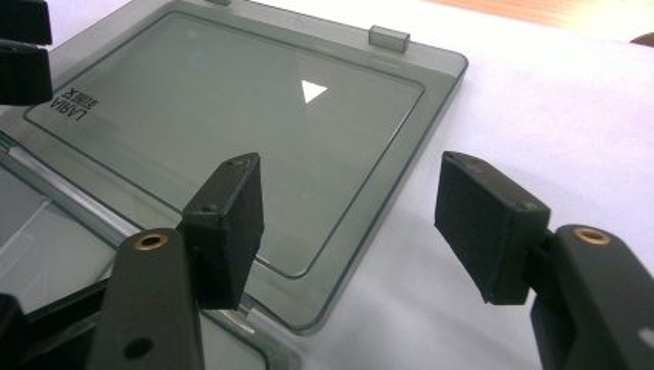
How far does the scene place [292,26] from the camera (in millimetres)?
194

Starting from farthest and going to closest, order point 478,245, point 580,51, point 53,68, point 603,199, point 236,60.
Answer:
point 53,68
point 236,60
point 580,51
point 603,199
point 478,245

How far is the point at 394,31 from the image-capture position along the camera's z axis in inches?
6.72

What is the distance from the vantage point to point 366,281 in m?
0.13

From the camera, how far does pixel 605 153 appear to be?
130 mm

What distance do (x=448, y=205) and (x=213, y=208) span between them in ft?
0.21

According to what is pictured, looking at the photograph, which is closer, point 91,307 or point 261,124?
point 91,307

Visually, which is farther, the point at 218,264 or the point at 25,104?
the point at 25,104

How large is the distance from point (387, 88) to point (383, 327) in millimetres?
107

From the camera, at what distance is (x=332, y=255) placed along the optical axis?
0.13m

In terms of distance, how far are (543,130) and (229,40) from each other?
0.17 m

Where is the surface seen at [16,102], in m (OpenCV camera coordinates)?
(-0.123, -0.033, 0.133)

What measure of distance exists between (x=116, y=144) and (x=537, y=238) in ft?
0.63

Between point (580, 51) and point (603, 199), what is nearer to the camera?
point (603, 199)

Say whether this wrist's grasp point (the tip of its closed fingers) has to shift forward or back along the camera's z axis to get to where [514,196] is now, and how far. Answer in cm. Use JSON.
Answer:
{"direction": "back", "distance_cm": 4.0}

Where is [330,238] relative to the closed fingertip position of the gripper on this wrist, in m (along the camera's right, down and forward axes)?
(-0.007, 0.013, 0.021)

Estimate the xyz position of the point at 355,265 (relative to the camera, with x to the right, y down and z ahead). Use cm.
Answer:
(1.1, 3.1, 12.9)

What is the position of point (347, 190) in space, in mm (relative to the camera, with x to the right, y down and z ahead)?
(9, 2, 142)

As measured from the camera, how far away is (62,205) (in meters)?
0.11

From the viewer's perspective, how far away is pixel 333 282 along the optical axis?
12.7cm

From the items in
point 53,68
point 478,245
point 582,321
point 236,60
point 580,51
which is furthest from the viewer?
point 53,68

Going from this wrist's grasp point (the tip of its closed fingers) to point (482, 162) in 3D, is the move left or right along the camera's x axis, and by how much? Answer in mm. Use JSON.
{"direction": "right", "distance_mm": 33}

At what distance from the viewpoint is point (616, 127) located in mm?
134

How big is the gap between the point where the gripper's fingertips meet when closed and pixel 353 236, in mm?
23

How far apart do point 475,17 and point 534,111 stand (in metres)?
0.06

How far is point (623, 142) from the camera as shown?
0.13 metres

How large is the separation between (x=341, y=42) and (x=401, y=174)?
0.286ft
